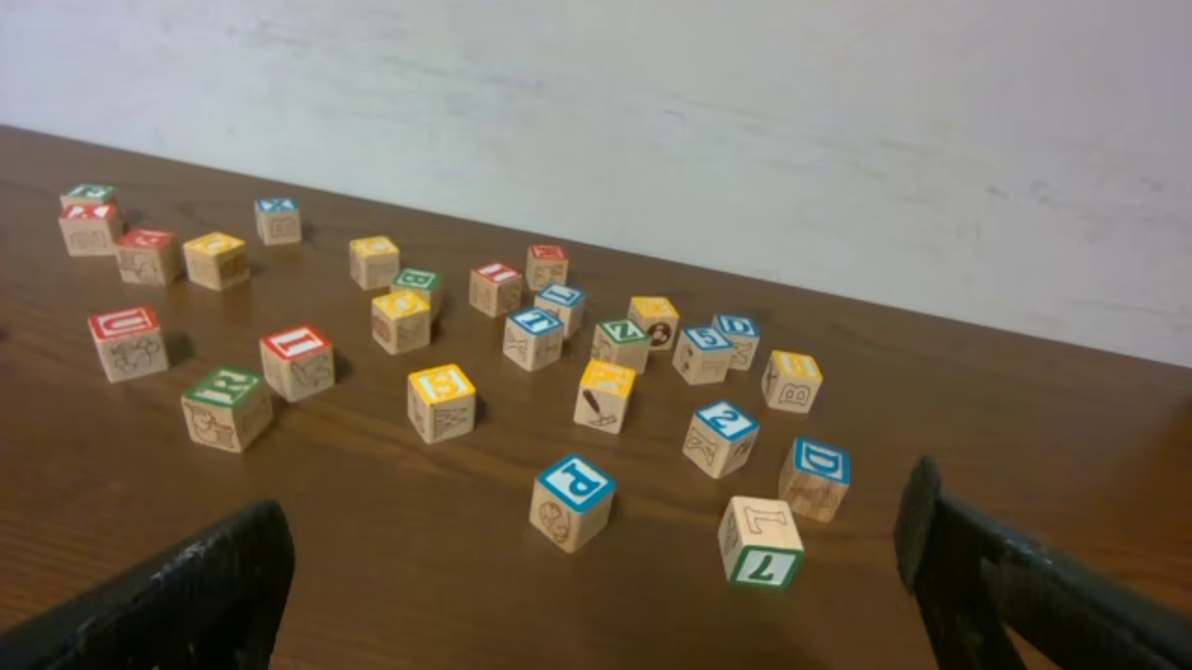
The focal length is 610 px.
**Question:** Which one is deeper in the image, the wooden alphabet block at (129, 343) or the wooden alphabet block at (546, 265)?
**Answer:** the wooden alphabet block at (546, 265)

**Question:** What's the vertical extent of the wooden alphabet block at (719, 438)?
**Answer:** 3.3 cm

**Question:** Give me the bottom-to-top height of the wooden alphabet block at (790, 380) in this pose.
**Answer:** 3.2 cm

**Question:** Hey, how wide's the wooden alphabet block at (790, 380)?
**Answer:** 3.9 cm

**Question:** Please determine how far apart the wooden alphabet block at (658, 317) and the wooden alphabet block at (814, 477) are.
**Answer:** 17.1 cm

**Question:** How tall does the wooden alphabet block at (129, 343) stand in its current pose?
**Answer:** 3.1 cm

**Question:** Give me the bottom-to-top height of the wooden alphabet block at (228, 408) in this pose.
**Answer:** 3.2 cm

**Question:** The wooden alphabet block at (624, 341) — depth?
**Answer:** 41.7 cm

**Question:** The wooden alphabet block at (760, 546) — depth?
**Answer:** 28.2 cm

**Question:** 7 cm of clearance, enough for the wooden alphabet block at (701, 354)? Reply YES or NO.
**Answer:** YES

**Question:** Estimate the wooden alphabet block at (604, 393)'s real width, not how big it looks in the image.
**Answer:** 3.0 cm

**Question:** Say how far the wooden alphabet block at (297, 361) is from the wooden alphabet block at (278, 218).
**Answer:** 22.0 cm

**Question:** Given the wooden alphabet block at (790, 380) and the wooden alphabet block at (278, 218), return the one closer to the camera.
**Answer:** the wooden alphabet block at (790, 380)

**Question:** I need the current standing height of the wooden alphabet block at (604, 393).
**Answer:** 3.3 cm

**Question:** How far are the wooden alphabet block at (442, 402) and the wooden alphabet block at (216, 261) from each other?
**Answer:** 23.1 cm

